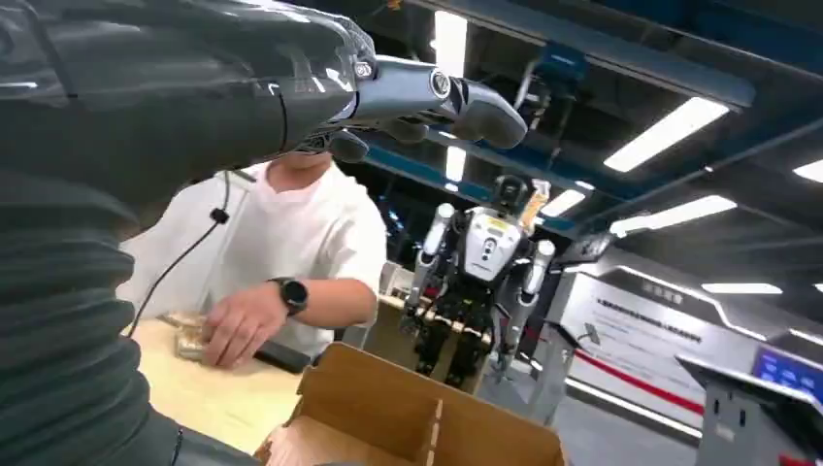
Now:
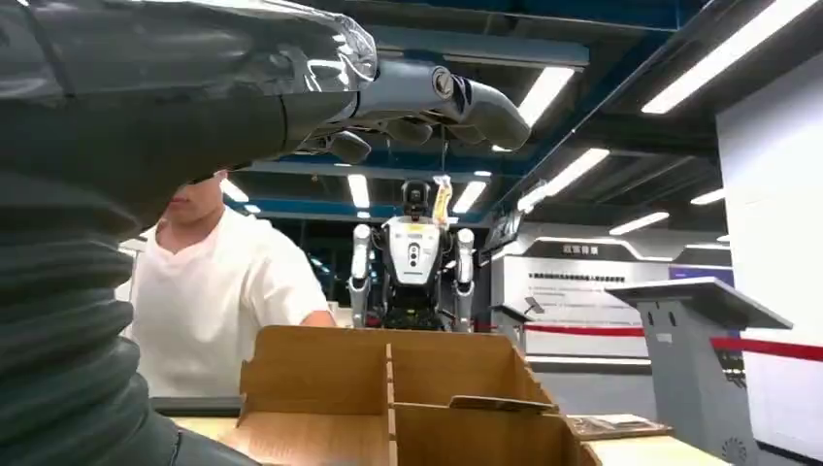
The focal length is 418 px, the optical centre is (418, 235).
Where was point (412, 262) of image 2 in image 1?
[484, 256]
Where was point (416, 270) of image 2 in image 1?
[486, 265]
